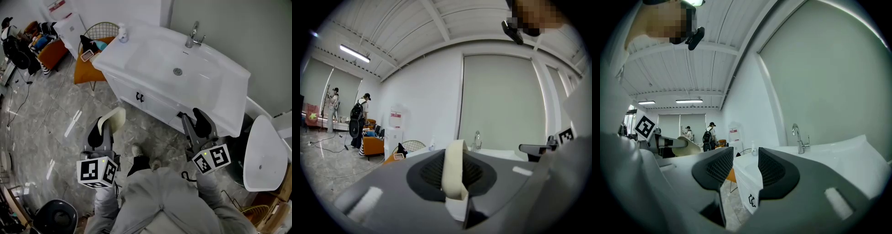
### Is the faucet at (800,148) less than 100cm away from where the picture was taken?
Yes.

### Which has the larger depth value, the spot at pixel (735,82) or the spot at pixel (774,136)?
The spot at pixel (735,82).

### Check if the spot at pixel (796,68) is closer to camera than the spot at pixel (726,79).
Yes.

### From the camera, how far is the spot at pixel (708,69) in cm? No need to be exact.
166cm.

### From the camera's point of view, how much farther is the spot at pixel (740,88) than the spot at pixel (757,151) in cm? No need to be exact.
95cm.

